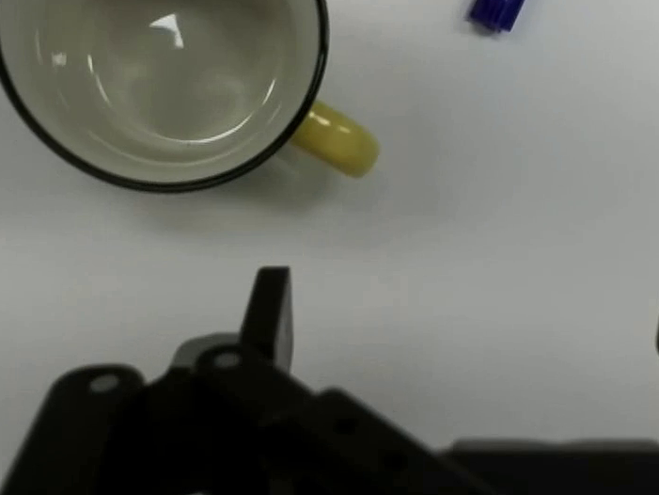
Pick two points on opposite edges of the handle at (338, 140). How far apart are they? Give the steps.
Physical span: about 1.7 cm
Edge pixels: (326, 162), (352, 119)
Span in the image = sqrt((352 - 326)^2 + (162 - 119)^2) = 50 px
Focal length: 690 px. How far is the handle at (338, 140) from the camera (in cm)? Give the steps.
Distance = focal length * physical span / span in the image = 690 * 1.7 / 50 = 23.5 cm
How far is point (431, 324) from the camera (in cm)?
31.1
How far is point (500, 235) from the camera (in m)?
0.312
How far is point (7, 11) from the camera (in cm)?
19.2
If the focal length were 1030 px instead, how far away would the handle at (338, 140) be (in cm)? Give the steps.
Distance = focal length * physical span / span in the image = 1030 * 1.7 / 50 = 35.0 cm
